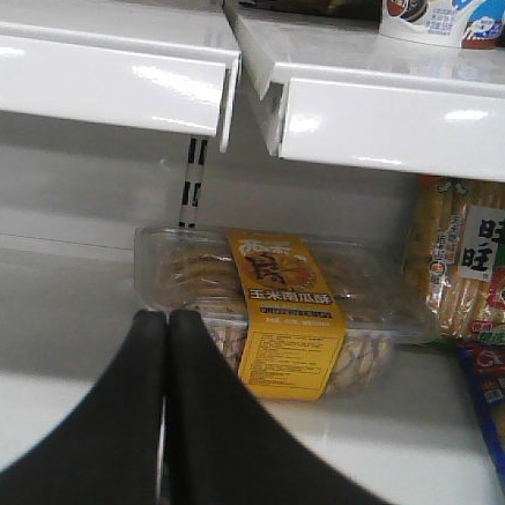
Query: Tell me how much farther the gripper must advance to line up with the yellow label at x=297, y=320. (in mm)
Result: roughly 264mm
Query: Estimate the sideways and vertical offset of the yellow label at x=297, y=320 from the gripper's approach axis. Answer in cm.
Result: 9.8cm to the right, 15.9cm down
